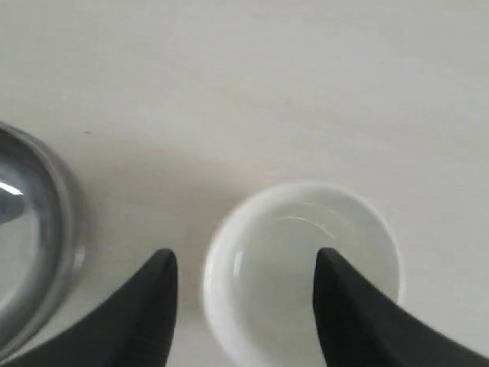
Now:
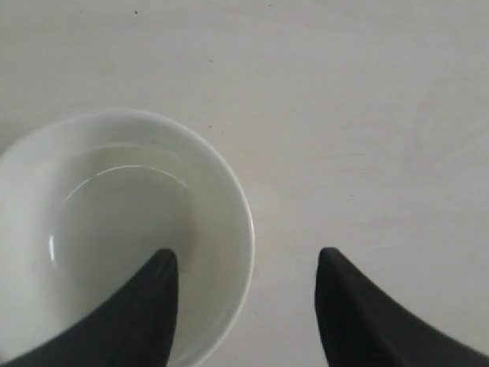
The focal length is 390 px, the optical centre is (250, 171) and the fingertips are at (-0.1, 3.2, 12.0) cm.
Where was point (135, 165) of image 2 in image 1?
[298, 215]
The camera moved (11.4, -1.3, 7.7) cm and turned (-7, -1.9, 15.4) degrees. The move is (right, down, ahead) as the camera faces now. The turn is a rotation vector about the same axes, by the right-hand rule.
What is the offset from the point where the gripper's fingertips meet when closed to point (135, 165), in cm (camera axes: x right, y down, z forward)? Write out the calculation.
Same point in image 1: (298, 215)
Lens distortion: small
Corrected for the turn = (298, 215) rotated by (7, 1.9, -15.4) degrees = (314, 152)
Disparity in x = 314 - 135 = 179 px
Pixels from centre = 314 - 250 = 64 px
Depth = (focal length * move right - pixels from centre * move ahead) / disparity = (390 * 11.4 - 64 * 7.7) / 179 = (4446 - 492.8) / 179 = 3953.2 / 179 = 22.1 cm
Right of the camera = (x - centre x) * depth / focal length = (135 - 250) * 22.1 / 390 = -6.5 cm
Down from the camera = (y - centre y) * depth / focal length = (165 - 171) * 22.1 / 390 = -0.3 cm
Offset = (right, down, depth) - fingertips = (-6.5, -0.3, 22.1) - (-0.1, 3.2, 12.0) = (-6.4, -3.5, 10.1) cm
Is that point where the fingertips would close? no
